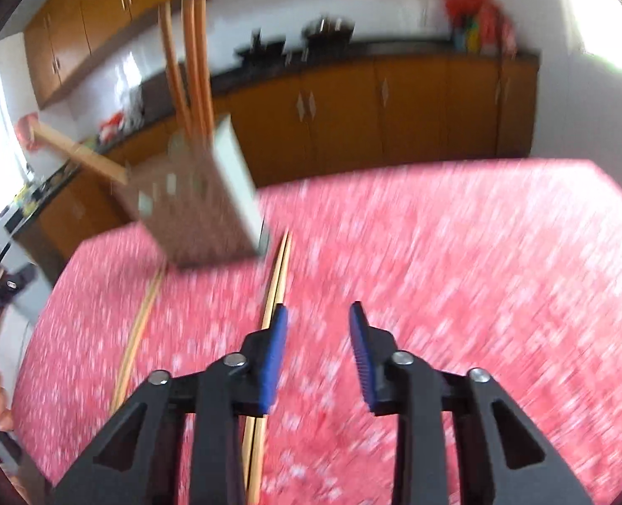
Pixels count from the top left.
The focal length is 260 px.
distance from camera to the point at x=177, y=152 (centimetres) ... 18.3
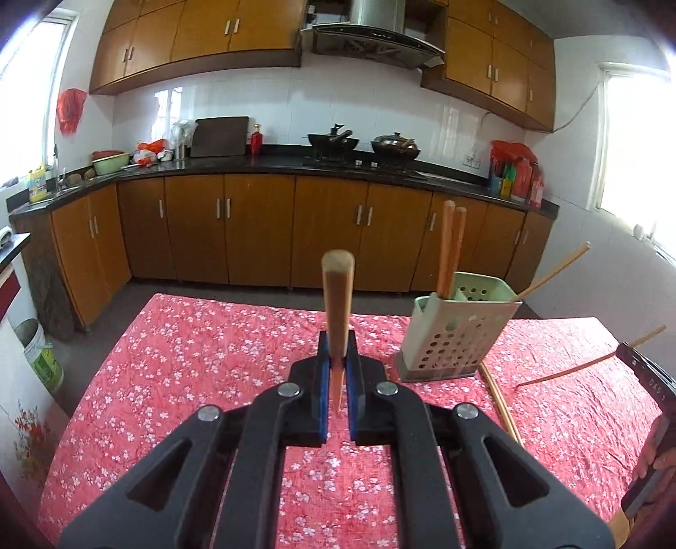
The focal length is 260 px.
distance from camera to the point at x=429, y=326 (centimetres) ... 27.5
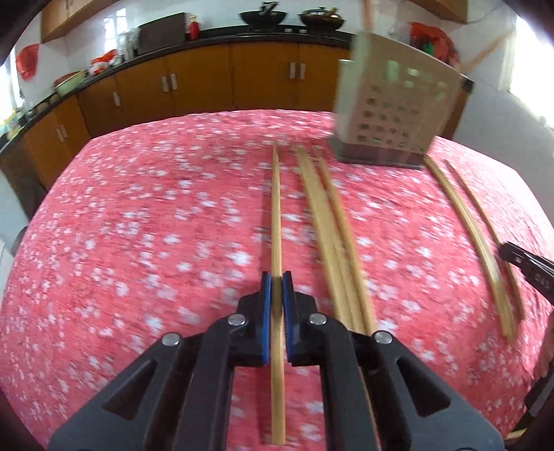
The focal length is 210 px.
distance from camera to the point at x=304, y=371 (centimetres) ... 9.6
